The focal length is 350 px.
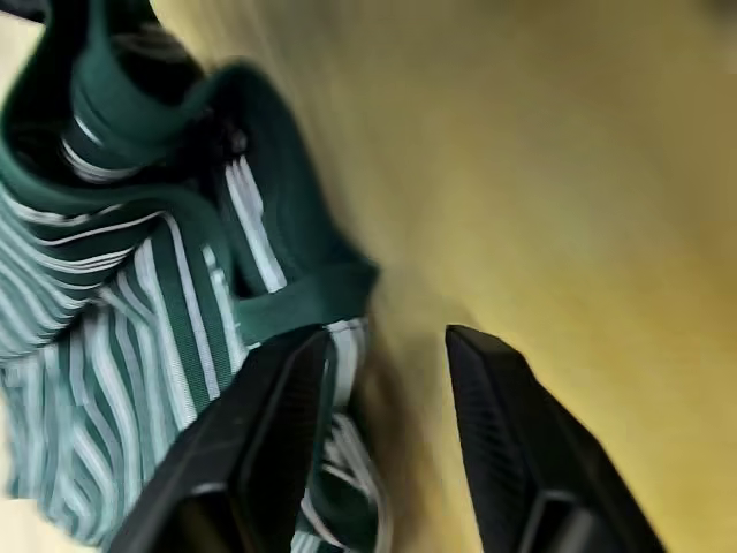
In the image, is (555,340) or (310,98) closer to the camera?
(555,340)

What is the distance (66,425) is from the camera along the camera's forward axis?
0.620 feet

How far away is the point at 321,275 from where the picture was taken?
0.109 m

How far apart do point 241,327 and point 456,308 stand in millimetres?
75

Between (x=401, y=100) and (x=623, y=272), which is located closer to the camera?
(x=623, y=272)

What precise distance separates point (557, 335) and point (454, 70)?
0.091m

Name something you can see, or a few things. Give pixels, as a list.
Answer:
- dark green hem band (288, 295)

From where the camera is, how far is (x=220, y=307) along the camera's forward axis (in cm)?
14.1

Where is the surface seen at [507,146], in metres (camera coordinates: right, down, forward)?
(0.041, -0.047, 0.108)

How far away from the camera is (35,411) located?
20.3 cm

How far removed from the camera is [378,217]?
12.6 centimetres

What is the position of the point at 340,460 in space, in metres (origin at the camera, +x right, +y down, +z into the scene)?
(-0.011, 0.054, 0.117)

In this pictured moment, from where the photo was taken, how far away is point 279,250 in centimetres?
12.2

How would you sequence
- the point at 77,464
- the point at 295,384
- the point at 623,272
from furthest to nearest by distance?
the point at 77,464 → the point at 623,272 → the point at 295,384

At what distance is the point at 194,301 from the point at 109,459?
105mm

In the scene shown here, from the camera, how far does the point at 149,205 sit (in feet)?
0.437

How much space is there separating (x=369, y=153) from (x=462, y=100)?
0.117 ft

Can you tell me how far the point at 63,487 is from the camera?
0.194 meters
